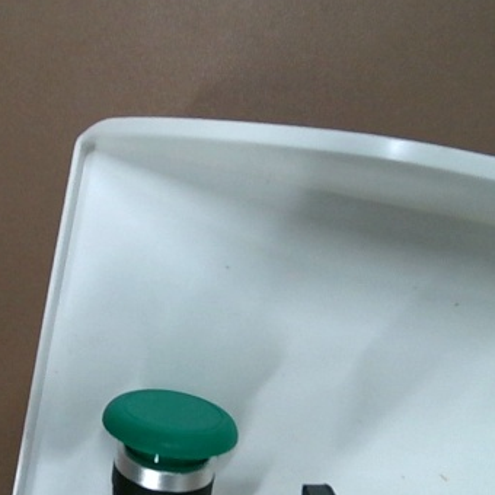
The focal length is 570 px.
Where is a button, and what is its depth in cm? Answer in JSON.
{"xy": [168, 443], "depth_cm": 14.6}
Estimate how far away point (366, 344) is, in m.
0.175
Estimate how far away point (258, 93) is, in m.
0.246
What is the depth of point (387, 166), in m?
0.123
